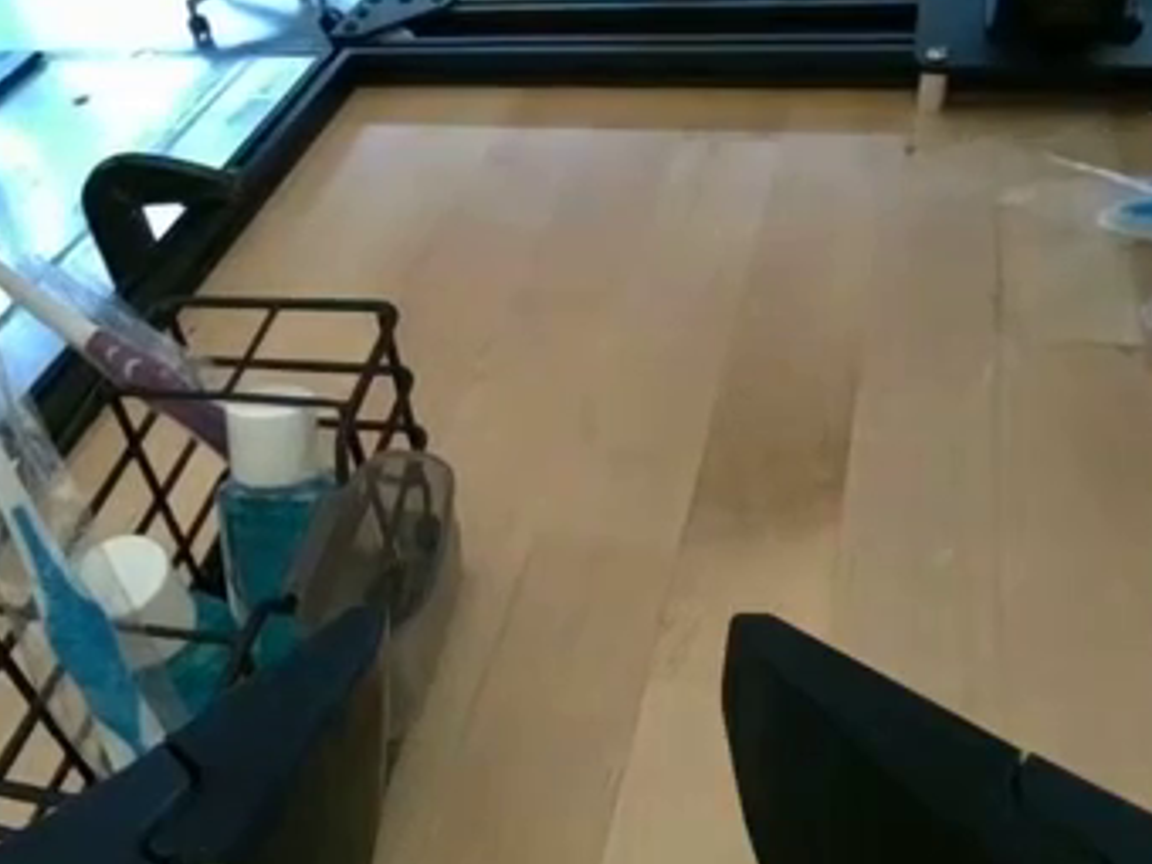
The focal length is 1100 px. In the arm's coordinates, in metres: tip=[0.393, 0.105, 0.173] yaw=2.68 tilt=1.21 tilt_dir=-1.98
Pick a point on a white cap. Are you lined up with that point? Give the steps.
White cap: pixel (276, 459)
Going straight down, the gripper lands: below the picture
Offset right in the picture ≈ -0.068 m
Offset up in the picture ≈ 0.139 m
Picture right, in the arm's axes = (cos(yaw), sin(yaw)) = (cos(2.68), sin(2.68)) = (-0.895, 0.445)
Picture up, in the arm's axes = (-sin(yaw), cos(yaw)) = (-0.445, -0.895)
Move = offset right * picture right + offset up * picture up = -0.068 * (-0.895, 0.445) + 0.139 * (-0.445, -0.895) = (-0.001, -0.155) m
New position = tip + move = (0.393, 0.105) + (-0.001, -0.155) = (0.392, -0.050) m
Length of the move = sqrt((-0.001)^2 + (-0.155)^2) = 0.155 m
Lined up (within 0.02 m)? 0.155 >= 0.02, so no
